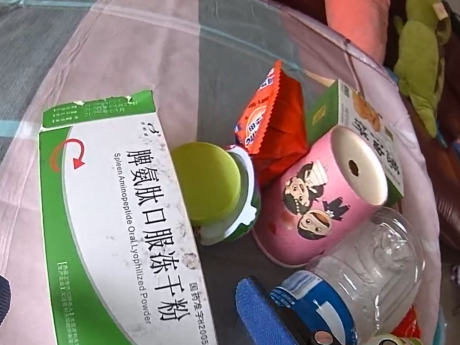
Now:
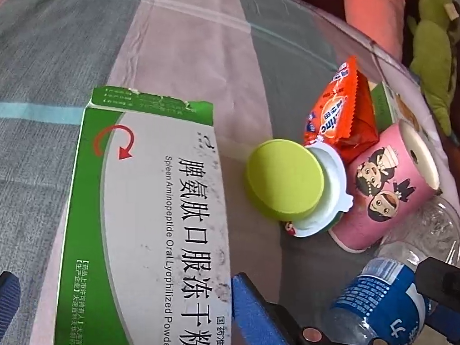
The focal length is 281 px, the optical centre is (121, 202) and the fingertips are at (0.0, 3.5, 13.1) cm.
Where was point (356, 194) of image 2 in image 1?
[283, 211]
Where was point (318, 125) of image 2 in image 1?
[243, 137]
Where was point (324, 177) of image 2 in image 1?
[240, 185]
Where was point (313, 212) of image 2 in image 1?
[221, 221]
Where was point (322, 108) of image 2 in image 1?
[247, 119]
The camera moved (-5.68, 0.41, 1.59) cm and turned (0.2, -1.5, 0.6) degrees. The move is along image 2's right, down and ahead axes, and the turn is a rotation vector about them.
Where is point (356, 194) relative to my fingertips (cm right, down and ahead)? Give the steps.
Match in image 1: (283, 211)
Lens distortion: too large to triangulate
Depth by eye ~ 13.7 cm
Right of the camera ~ 15.6 cm
Down from the camera ~ -0.5 cm
Offset = (right, down, depth) - fingertips = (15.6, -0.5, 13.7) - (0.0, 3.5, 13.1) = (15.6, -4.0, 0.6) cm
Between the fingers? no
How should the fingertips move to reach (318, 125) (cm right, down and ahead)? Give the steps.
Match in image 1: (243, 137)
Lens distortion: too large to triangulate
Depth by eye ~ 16.1 cm
Right of the camera ~ 14.3 cm
Down from the camera ~ -5.6 cm
Offset = (right, down, depth) - fingertips = (14.3, -5.6, 16.1) - (0.0, 3.5, 13.1) = (14.3, -9.1, 3.0) cm
Between the fingers? no
